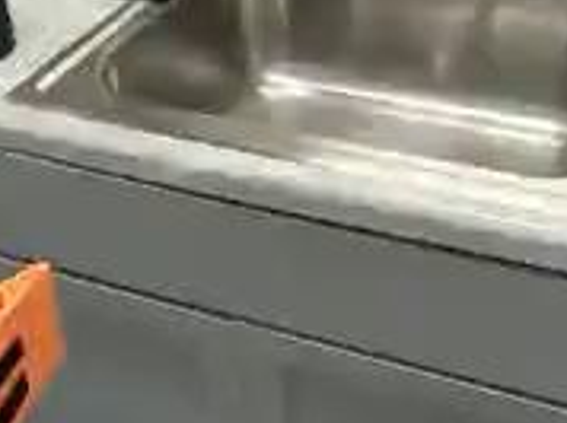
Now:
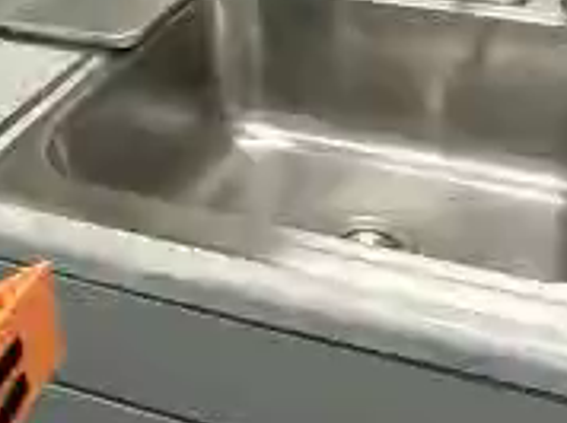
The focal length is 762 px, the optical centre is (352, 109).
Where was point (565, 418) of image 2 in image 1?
[550, 290]
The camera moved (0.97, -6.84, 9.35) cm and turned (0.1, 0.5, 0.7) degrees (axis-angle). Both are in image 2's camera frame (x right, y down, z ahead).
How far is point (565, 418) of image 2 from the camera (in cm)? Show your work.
Same point in image 1: (550, 290)
Lens distortion: small
Without the rotation = (550, 290) rotated by (-0.1, -0.5, -0.7) degrees = (545, 289)
Parallax in y = 289 - 418 = -129 px
Pixels from centre = 289 - 109 = 180 px
Depth = (focal length * move down - pixels from centre * move ahead) / parallax = (762 * (-6.84) - 180 * 9.35) / (-129) = (-5212.08 - 1683) / (-129) = -6895.08 / (-129) = 53.5 cm
